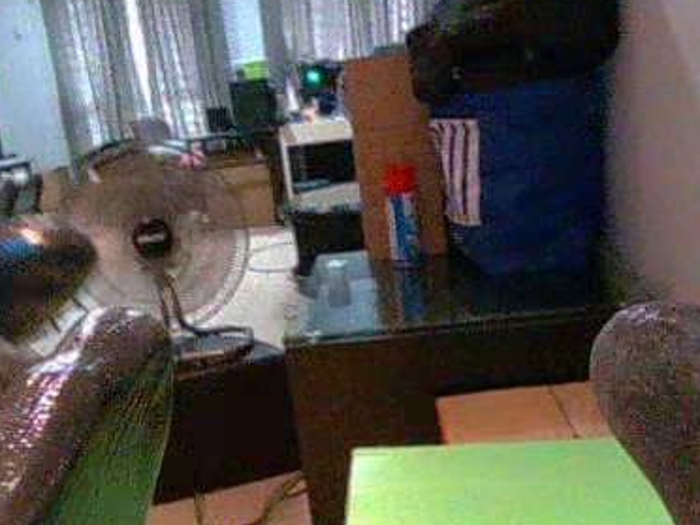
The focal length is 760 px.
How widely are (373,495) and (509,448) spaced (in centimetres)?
14.5

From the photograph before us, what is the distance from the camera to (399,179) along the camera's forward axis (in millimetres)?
1328

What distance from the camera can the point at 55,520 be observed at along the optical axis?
0.062m

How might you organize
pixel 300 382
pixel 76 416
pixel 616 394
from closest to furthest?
1. pixel 76 416
2. pixel 616 394
3. pixel 300 382

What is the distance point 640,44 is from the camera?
40.97 inches

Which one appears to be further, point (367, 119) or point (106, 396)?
point (367, 119)

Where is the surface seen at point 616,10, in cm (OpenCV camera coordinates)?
(38.7, -36.6, 111.7)

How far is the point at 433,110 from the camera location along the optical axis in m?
1.275

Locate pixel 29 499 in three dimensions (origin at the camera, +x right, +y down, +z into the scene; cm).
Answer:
(-2.7, 2.0, 6.1)

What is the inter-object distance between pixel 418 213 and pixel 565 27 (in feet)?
1.307

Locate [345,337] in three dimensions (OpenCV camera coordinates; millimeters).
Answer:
(-7, 103, 1032)

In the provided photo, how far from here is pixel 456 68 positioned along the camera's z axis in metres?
1.176

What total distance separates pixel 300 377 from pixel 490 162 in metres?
0.453

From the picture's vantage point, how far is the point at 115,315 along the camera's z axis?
0.093 metres

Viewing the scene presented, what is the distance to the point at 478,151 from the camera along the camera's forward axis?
119.9 centimetres

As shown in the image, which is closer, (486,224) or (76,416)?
(76,416)

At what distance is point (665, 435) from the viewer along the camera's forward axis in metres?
0.085

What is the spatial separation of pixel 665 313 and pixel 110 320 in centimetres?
6.7

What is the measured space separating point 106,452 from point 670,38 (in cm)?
100.3

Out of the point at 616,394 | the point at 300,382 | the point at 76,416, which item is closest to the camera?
the point at 76,416

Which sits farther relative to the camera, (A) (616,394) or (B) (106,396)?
(A) (616,394)

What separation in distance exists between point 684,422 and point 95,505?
0.202 ft

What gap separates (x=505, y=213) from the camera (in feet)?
3.939
